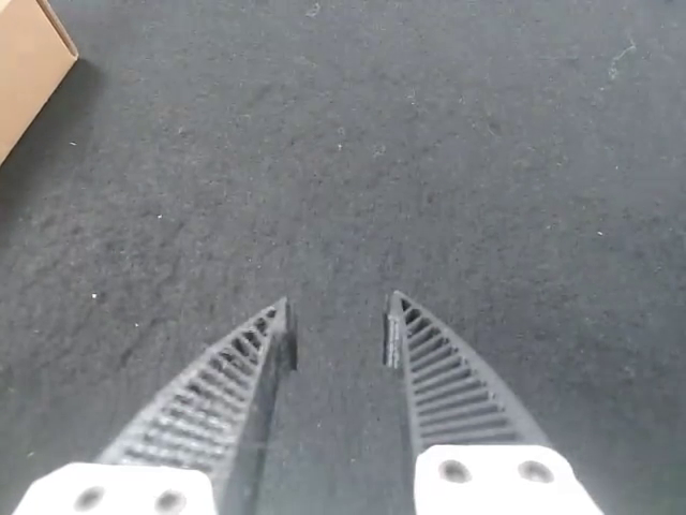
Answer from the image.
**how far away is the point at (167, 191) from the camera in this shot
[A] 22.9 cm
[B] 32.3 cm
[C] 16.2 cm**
A

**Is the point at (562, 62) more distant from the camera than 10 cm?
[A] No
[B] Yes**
B

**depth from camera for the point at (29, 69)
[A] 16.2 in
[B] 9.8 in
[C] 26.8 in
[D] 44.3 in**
B

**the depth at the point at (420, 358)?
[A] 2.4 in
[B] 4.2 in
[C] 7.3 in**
B

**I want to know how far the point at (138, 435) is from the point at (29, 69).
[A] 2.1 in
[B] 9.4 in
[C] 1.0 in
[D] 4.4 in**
B

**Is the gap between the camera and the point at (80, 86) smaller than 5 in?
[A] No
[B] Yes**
A

